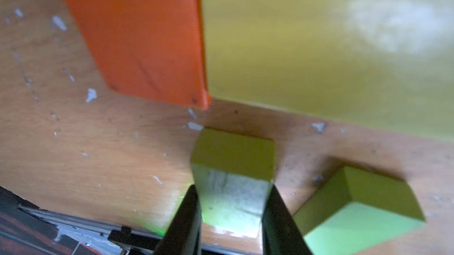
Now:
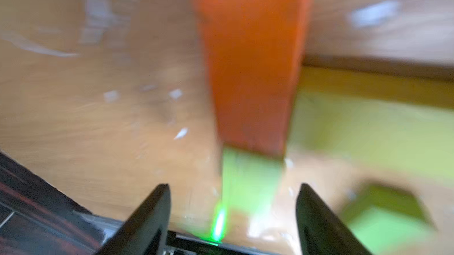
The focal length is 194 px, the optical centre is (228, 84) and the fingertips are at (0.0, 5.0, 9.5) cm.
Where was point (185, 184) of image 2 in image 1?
[123, 170]
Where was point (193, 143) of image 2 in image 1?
[110, 112]
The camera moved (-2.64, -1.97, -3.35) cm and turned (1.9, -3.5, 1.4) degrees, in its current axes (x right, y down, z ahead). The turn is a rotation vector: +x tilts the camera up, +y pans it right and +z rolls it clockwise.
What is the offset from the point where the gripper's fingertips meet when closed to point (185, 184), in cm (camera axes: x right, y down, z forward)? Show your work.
Same point in image 1: (123, 170)
Lens distortion: small
Corrected for the turn = (123, 170) rotated by (-1.9, 3.5, -1.4) degrees = (139, 177)
Parallax in x = 139 − 185 = -46 px
Pixels from centre = 139 − 228 = -89 px
Depth = (focal length × move right − pixels from centre × move ahead) ÷ parallax = (194 × (-2.64) − (-89) × (-3.35)) ÷ (-46) = (-512.16 − 298.15) ÷ (-46) = -810.31 ÷ (-46) = 17.6 cm
Right of the camera ≈ -3.9 cm
Down from the camera ≈ 8.5 cm
Offset = (right, down, depth) − fingertips = (-3.9, 8.5, 17.6) − (0.0, 5.0, 9.5) = (-3.9, 3.5, 8.1) cm
Would closing now pinch that exact spot? no
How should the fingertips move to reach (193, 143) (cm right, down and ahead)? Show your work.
Same point in image 1: (110, 112)
Lens distortion: small
Corrected for the turn = (110, 112) rotated by (-1.9, 3.5, -1.4) degrees = (126, 120)
Parallax in x = 126 − 193 = -67 px
Pixels from centre = 126 − 228 = -102 px
Depth = (focal length × move right − pixels from centre × move ahead) ÷ parallax = (194 × (-2.64) − (-102) × (-3.35)) ÷ (-67) = (-512.16 − 341.7) ÷ (-67) = -853.86 ÷ (-67) = 12.7 cm
Right of the camera ≈ -2.3 cm
Down from the camera ≈ 3.6 cm
Offset = (right, down, depth) − fingertips = (-2.3, 3.6, 12.7) − (0.0, 5.0, 9.5) = (-2.3, -1.4, 3.2) cm
Would closing now pinch that exact spot? no
